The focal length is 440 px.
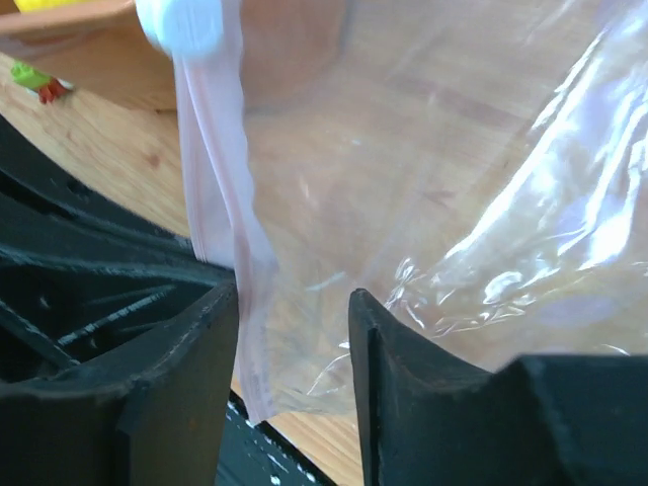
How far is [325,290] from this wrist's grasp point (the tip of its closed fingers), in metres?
0.171

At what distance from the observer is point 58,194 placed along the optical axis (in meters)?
0.146

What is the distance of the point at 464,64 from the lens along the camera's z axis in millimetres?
305

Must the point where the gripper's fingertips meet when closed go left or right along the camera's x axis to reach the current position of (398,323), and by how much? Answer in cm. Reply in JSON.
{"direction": "right", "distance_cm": 2.9}

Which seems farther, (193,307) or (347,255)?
(347,255)

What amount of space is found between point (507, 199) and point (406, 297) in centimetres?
9.1

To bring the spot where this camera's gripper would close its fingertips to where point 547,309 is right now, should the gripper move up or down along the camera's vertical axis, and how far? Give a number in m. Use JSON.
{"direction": "down", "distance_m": 0.023}

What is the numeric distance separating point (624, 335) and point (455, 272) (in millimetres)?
98

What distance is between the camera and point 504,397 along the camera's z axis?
0.039 metres

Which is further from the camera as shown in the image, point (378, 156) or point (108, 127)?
point (108, 127)

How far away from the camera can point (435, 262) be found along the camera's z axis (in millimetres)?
293

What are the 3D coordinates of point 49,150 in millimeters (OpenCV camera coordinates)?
(-302, -102, 462)

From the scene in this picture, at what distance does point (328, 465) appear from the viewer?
298mm

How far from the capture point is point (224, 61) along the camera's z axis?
5.17 inches

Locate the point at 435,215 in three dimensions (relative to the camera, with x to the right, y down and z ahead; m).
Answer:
(0.076, -0.019, 0.298)

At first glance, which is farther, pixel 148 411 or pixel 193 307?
pixel 193 307

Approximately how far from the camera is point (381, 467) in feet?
0.280

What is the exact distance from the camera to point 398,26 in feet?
1.076

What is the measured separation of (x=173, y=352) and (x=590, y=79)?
0.299 meters

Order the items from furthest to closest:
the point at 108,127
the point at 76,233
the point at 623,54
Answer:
the point at 108,127 > the point at 623,54 > the point at 76,233

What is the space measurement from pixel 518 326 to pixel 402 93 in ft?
0.588

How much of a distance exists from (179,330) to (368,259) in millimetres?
220

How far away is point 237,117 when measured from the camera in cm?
14.3

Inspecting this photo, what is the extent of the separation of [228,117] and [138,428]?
0.101 m

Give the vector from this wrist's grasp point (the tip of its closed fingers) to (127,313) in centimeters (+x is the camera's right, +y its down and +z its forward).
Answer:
(-6.5, 1.0, 1.6)

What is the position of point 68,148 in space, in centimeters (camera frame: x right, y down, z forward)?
(-27.2, -10.1, 45.0)

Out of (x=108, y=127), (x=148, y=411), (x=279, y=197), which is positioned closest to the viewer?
(x=148, y=411)
